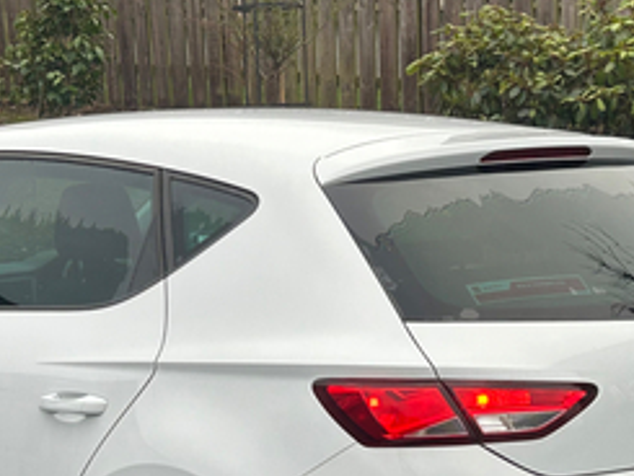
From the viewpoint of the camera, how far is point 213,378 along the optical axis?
398 cm

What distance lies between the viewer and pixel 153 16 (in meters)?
15.2

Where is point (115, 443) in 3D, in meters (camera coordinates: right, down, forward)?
(-0.47, 0.48, 4.12)

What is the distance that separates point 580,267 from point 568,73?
20.5 ft

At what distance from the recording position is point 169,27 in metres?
15.0

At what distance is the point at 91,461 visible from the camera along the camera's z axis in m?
4.16

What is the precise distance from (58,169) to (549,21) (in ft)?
26.8

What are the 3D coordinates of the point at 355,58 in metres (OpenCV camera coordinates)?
(0.29, -1.36, 13.73)

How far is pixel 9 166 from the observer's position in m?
4.84

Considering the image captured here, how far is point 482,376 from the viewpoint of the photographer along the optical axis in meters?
3.71

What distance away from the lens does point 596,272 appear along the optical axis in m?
4.07

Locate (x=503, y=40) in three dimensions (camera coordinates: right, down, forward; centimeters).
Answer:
(108, -114, 1051)

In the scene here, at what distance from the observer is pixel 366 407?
3711 millimetres

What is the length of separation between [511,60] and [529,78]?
22 centimetres

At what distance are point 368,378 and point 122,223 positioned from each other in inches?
39.2

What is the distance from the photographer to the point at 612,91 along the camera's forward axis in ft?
32.7

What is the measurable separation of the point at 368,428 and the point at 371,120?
1.22 m
